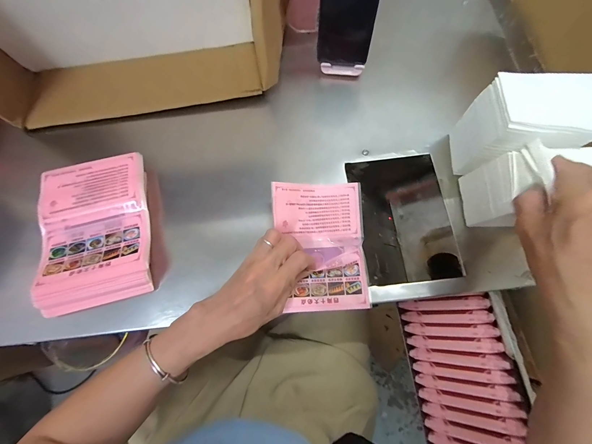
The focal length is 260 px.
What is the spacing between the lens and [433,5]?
1.497 feet

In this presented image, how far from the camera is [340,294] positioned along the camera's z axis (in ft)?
1.03

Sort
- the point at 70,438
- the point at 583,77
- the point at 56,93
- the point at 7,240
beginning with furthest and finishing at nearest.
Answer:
the point at 7,240 → the point at 56,93 → the point at 583,77 → the point at 70,438

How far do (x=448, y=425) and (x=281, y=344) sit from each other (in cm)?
27.0

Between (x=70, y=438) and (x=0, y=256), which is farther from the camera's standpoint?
(x=0, y=256)

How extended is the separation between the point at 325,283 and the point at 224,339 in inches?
5.13

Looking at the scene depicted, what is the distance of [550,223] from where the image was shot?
0.23 m

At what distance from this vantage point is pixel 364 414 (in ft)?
1.35

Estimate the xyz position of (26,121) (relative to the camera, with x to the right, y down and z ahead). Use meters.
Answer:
(-0.384, -0.143, 0.368)

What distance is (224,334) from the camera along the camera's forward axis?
0.27m

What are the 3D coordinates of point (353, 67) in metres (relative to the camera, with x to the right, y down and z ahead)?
(0.090, -0.241, 0.403)

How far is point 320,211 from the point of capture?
34.4 centimetres

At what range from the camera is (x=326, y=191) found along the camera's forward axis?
35.1 cm

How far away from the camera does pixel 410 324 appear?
0.40 m

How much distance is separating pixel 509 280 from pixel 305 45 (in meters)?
0.48

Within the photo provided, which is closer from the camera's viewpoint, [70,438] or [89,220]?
[70,438]

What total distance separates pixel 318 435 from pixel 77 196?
469mm

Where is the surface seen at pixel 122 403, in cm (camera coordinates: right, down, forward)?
(-17.6, 18.4, 26.2)

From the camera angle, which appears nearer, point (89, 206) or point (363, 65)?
point (89, 206)

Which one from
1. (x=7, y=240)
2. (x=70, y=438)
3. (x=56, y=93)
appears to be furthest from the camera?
(x=7, y=240)

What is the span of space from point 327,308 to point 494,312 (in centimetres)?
22.2

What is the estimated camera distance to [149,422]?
0.38 metres

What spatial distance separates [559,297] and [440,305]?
0.562ft
